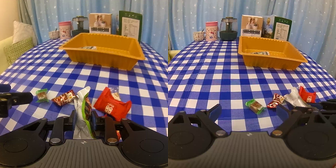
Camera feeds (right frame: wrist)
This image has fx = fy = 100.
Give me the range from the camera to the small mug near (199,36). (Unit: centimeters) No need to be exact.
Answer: 55 centimeters
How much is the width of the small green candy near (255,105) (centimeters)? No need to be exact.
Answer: 2 centimeters
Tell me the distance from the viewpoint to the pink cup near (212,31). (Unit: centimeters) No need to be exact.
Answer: 55 centimeters
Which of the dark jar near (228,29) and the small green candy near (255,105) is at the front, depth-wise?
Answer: the small green candy
